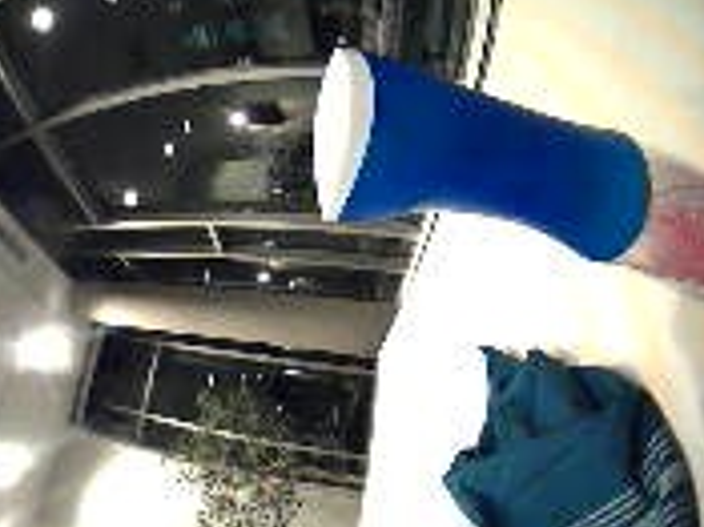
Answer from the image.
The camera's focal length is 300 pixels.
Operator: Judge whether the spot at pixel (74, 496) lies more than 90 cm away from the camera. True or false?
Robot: True
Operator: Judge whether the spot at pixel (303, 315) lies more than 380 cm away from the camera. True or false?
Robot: False
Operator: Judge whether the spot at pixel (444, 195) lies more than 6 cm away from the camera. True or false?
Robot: True
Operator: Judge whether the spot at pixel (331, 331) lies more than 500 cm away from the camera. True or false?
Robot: False
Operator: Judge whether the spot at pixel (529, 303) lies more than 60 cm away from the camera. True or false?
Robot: False
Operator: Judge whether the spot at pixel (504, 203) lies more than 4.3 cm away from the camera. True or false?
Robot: True
